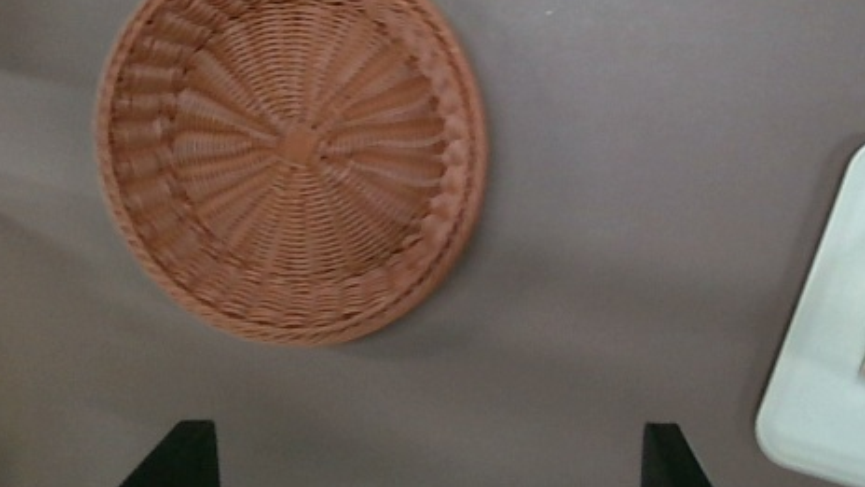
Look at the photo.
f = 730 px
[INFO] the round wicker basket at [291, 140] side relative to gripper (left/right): left
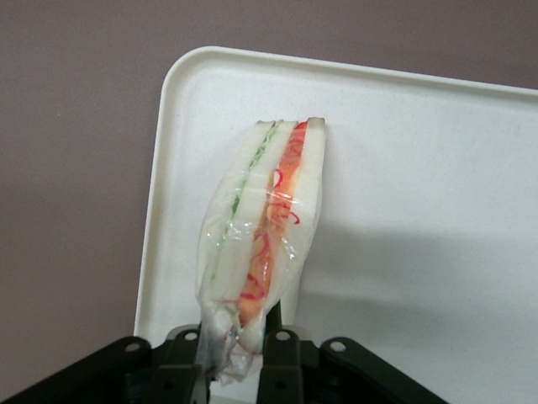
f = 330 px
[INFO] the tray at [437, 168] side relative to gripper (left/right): right
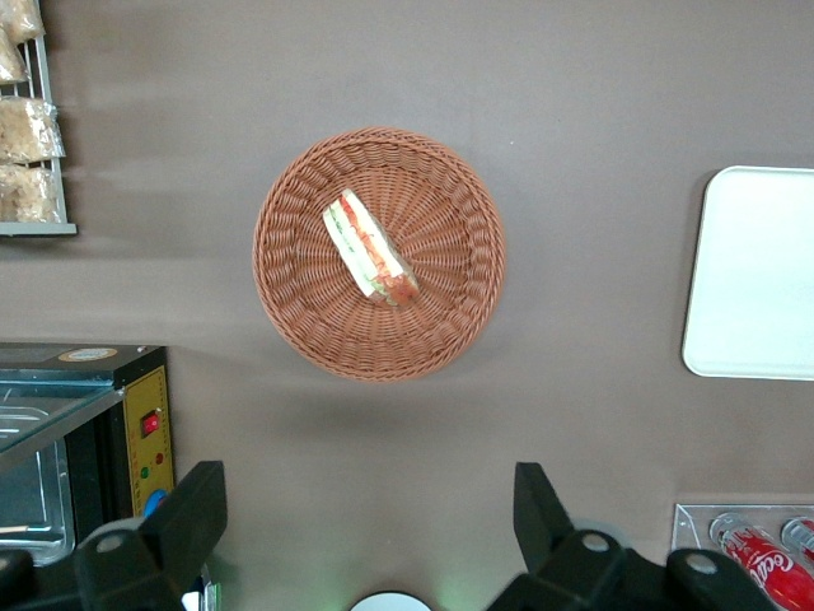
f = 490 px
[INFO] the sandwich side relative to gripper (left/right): left
